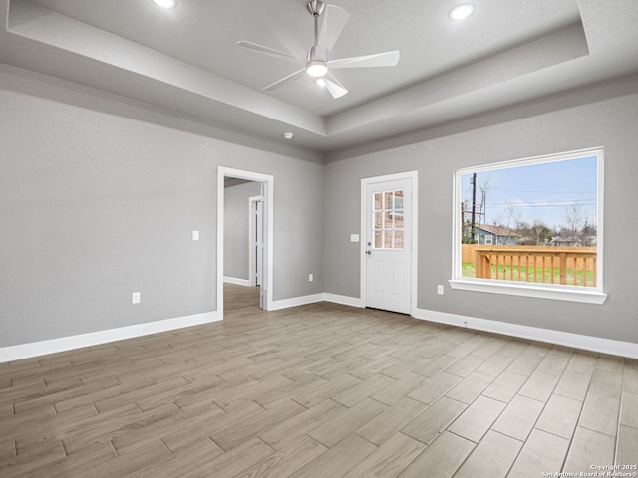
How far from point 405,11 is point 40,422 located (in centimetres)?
392

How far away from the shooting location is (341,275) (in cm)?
588

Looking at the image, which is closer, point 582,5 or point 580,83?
point 582,5

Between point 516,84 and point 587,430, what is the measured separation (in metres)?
3.08

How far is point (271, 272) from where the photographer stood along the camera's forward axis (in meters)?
5.32

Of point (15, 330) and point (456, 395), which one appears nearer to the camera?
point (456, 395)

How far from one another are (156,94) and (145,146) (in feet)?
2.08

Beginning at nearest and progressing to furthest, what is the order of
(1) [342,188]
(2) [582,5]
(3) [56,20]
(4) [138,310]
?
(2) [582,5] → (3) [56,20] → (4) [138,310] → (1) [342,188]

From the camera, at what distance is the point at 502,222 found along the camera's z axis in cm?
425

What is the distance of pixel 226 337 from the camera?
3.86m

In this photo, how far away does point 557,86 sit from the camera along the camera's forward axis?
341cm

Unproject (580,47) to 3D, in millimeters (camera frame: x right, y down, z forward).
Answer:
(2263, -1659, 2842)

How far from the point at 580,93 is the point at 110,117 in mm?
5061

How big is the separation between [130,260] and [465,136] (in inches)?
174

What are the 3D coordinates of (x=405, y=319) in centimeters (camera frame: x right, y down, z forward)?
(124, 115, 471)

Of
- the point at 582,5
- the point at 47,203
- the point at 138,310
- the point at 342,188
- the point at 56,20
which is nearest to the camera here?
the point at 582,5

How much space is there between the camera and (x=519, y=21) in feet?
9.16

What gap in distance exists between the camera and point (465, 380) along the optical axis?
268 centimetres

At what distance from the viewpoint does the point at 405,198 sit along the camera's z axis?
195 inches

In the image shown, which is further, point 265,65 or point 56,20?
point 265,65

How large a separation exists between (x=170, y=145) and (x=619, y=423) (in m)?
4.88

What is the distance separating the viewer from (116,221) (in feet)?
12.1

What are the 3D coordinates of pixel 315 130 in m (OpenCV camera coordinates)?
(-0.05, -1.62, 4.93)
